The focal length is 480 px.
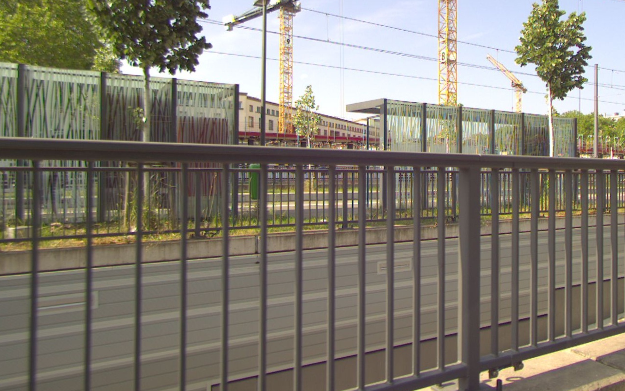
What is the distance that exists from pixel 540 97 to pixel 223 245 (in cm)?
949

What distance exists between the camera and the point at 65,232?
6.63 meters

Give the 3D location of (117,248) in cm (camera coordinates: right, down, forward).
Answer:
(-255, 66, 672)

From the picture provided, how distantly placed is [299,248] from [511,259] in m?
4.83

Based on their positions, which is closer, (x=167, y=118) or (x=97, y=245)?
(x=97, y=245)

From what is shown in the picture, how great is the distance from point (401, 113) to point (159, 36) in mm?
5825

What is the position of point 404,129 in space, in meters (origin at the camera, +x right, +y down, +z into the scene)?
(2.30, -1.58, 11.71)

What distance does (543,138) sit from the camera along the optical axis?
13990 millimetres

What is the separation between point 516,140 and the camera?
1343 cm

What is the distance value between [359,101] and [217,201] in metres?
4.46

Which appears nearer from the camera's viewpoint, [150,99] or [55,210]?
[55,210]

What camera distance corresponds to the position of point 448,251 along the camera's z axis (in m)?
9.03

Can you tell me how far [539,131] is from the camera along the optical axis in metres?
13.9

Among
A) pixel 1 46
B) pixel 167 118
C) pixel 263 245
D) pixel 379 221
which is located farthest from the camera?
pixel 1 46

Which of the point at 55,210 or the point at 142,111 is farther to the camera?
the point at 55,210

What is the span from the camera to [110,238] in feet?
22.7

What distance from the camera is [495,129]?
13.0 meters

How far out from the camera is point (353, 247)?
26.9 feet

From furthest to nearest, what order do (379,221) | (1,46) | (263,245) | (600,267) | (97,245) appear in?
(1,46)
(600,267)
(379,221)
(263,245)
(97,245)

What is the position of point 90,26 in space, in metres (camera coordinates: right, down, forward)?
(-3.55, -2.63, 8.01)

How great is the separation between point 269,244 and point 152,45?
3.68 m

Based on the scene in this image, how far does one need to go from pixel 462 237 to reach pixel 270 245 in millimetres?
3925

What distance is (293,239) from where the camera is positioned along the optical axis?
777 centimetres
